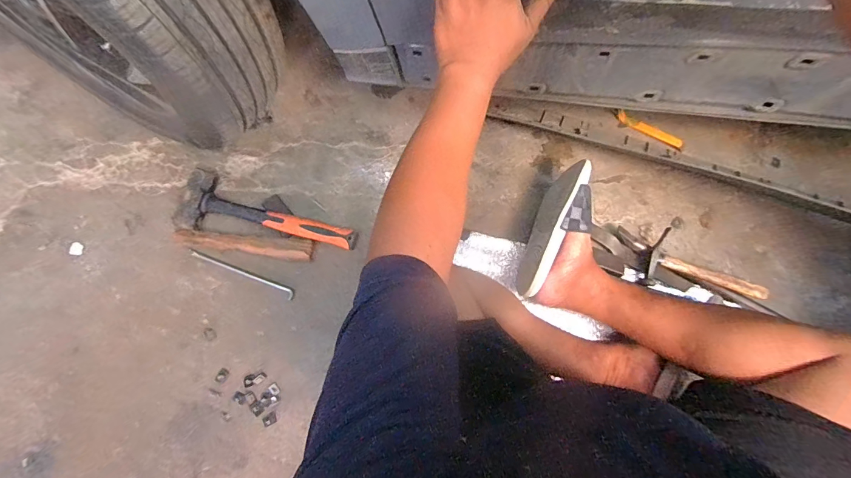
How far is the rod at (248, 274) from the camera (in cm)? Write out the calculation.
Endpoints: (191, 248), (294, 295)
Physical span ≈ 23.8 cm
Span in pixels = √((294 - 191)² + (295 - 248)²) = 113 px
Focal length ≈ 370 px
Distance from the camera = focal length × physical span / span in pixels = 370 × 23.8 / 113 = 77.9 cm
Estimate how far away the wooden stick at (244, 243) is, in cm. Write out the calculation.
Endpoints: (174, 238), (314, 250)
Physical span ≈ 29.3 cm
Span in pixels = √((314 - 174)² + (250 - 238)²) = 141 px
Distance from the camera = focal length × physical span / span in pixels = 370 × 29.3 / 141 = 76.9 cm
